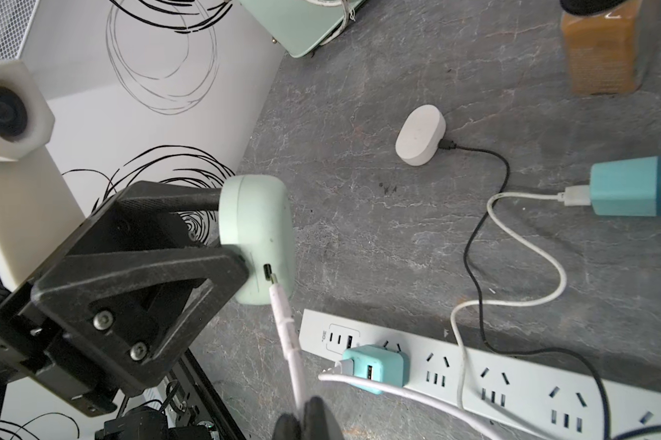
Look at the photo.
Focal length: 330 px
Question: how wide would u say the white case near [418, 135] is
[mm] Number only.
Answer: 45

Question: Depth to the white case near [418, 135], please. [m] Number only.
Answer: 0.369

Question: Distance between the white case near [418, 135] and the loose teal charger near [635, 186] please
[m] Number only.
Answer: 0.195

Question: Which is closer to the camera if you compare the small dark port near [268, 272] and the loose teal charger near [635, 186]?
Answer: small dark port

